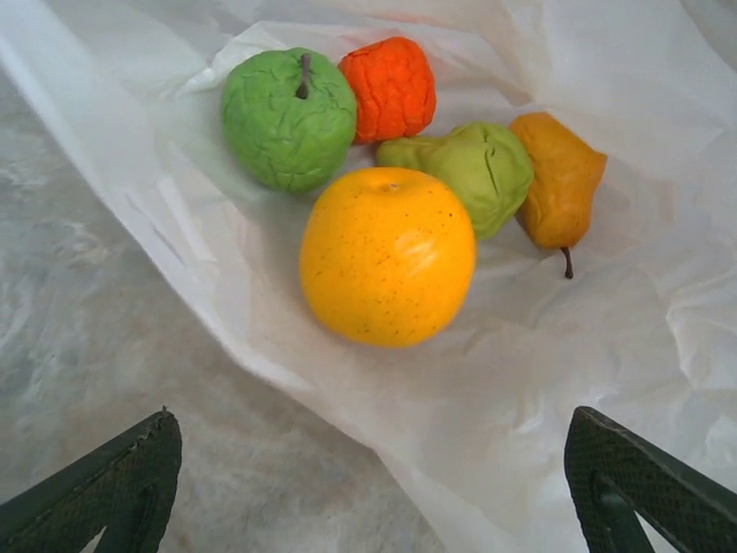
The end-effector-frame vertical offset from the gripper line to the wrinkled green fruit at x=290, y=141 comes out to 35 mm up.
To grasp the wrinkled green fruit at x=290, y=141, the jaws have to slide left.
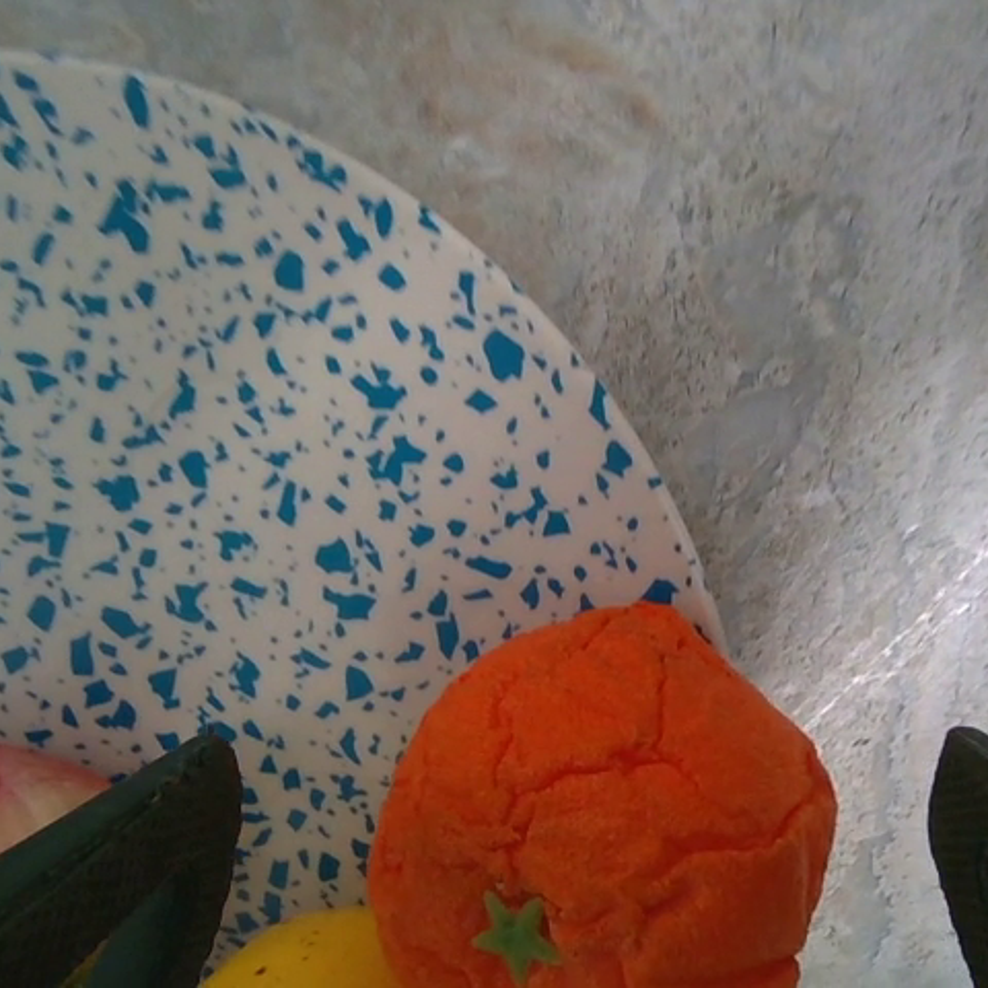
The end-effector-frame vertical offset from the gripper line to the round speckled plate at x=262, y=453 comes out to 16 mm up.
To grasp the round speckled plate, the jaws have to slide left.
